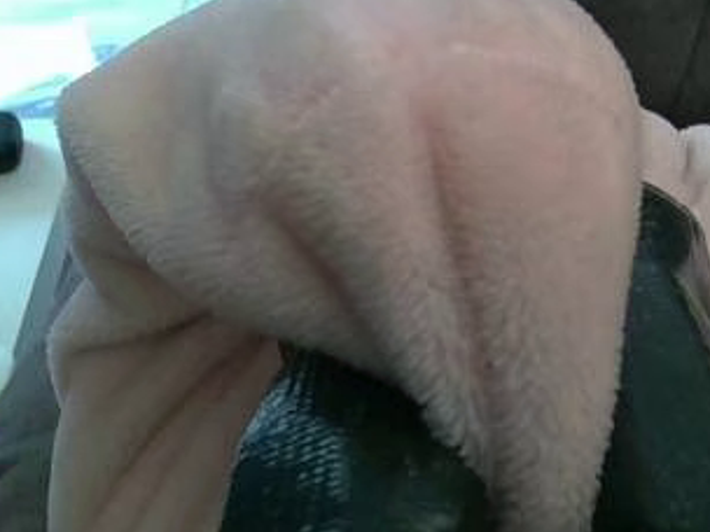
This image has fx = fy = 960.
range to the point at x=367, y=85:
6 centimetres.
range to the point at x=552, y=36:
6 centimetres.
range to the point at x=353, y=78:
6 centimetres.
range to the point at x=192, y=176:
7 centimetres.
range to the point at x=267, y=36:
7 centimetres.
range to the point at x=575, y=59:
6 centimetres.
